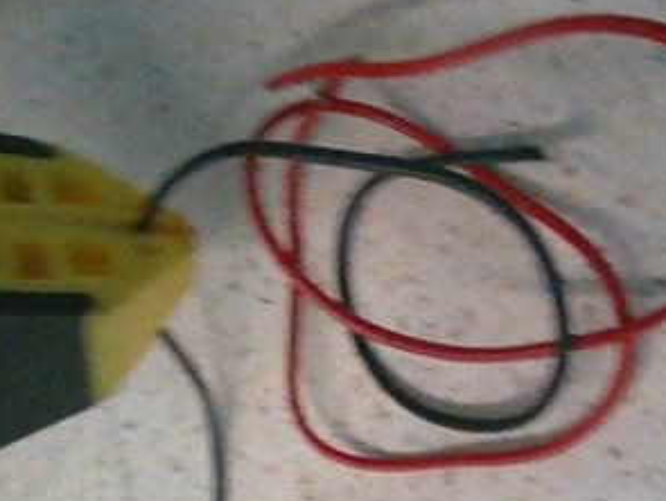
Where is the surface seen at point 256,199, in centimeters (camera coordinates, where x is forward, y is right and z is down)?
(23.0, -1.9, -1.3)

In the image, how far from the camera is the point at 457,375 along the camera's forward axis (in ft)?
0.658

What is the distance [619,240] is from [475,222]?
1.32 inches

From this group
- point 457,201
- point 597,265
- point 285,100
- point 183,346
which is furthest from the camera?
point 183,346

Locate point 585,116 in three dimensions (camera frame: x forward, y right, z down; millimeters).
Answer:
(176, 50, -27)

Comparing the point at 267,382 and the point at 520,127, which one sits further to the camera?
the point at 267,382

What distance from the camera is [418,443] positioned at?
20.9 cm

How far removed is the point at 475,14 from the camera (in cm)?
19.0

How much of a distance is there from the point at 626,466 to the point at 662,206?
5.3 cm

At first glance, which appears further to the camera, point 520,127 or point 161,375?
point 161,375

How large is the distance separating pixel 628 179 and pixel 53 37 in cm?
19.2

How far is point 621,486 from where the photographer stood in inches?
6.93

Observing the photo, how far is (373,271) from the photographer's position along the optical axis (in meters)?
0.214

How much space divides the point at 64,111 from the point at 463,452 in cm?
16.9

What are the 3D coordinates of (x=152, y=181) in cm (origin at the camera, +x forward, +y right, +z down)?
(26.4, -5.2, -1.9)

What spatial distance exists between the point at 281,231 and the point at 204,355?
0.049 meters

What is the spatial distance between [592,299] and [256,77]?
106mm

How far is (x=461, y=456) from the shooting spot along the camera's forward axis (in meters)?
0.200

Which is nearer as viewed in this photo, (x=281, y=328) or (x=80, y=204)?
(x=80, y=204)

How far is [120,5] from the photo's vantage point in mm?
265

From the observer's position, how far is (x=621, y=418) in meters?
0.175

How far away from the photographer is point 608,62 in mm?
172

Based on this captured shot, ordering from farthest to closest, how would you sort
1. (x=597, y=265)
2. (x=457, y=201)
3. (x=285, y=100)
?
(x=285, y=100) > (x=457, y=201) > (x=597, y=265)
